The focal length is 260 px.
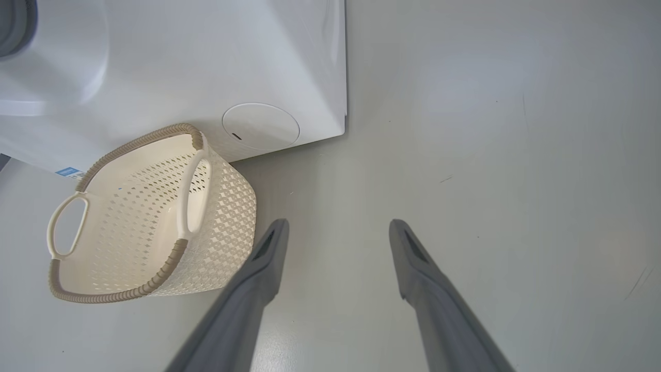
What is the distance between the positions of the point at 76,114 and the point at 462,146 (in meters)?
0.51

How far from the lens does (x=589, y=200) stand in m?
0.24

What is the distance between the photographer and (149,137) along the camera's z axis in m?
0.36

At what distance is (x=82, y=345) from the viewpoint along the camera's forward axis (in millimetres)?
460

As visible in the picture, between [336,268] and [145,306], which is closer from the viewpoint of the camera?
[336,268]

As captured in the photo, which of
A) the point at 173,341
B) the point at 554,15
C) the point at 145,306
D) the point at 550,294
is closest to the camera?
the point at 550,294

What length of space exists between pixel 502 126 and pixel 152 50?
39.9 centimetres

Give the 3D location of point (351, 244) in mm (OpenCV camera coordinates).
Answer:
(29, 78, 327)

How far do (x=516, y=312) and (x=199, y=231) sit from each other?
333mm

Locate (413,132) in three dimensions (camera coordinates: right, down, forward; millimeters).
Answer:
(117, -73, 354)

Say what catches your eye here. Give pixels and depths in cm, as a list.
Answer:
- basket (227,217): 32.3 cm
- washer (206,62): 25.4 cm

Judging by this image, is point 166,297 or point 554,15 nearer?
point 554,15

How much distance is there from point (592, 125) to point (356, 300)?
0.34 meters

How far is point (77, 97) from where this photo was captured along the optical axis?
0.30 m

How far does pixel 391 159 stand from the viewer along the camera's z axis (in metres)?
0.35

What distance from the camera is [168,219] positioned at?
0.49 meters

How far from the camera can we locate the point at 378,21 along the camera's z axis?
463 mm

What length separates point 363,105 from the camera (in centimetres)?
40.5
